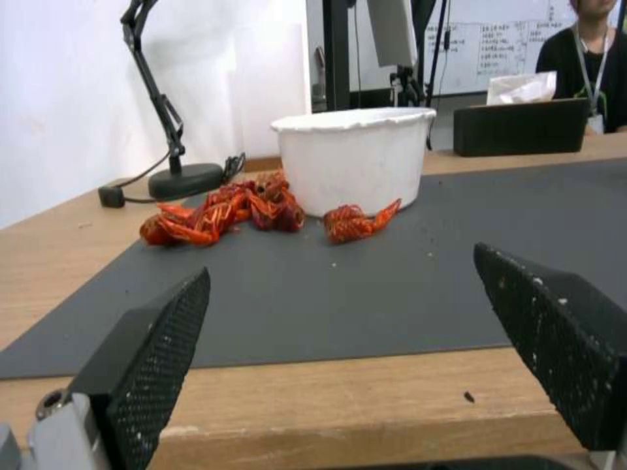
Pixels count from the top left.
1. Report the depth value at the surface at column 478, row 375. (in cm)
17.4 cm
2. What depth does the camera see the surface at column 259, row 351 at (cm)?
20.7 cm
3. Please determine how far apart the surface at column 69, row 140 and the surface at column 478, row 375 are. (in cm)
91.9 cm
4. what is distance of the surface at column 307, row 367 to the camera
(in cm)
19.3 cm
